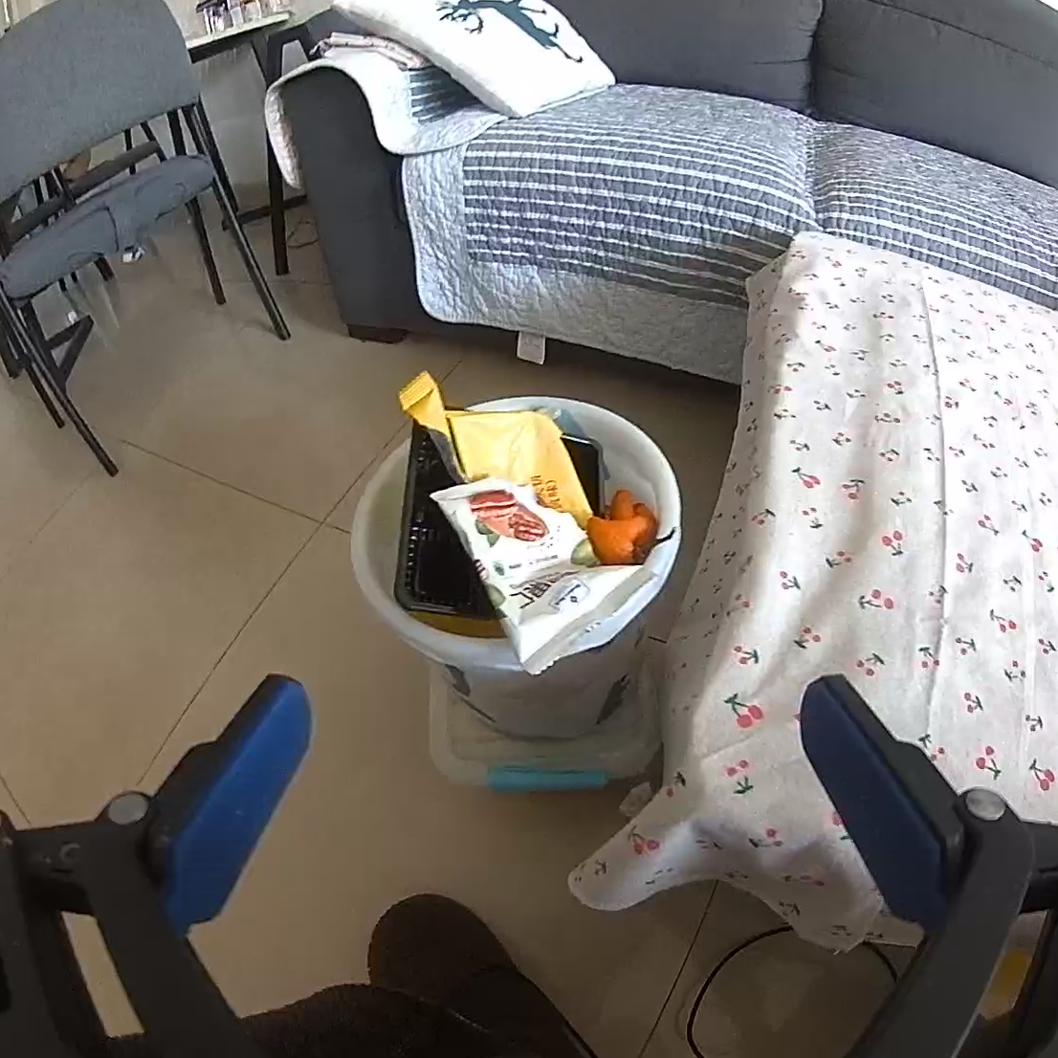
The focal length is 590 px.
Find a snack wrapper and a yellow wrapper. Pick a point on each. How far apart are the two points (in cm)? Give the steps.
Snack wrapper: pixel (539, 572), depth: about 28.8 cm
Yellow wrapper: pixel (517, 447), depth: about 31.4 cm
Difference across the image: about 6.6 cm
Depth difference = 31.4 - 28.8 = 2.6 cm
Straight-line distance = sqrt(difference across the image^2 + depth difference^2) = sqrt(6.6^2 + 2.6^2) = 7.1 cm
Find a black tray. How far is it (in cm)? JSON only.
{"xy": [437, 576], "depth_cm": 29.8}
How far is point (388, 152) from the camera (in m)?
0.684
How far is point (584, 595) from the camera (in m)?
0.275
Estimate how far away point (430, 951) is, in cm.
34.2
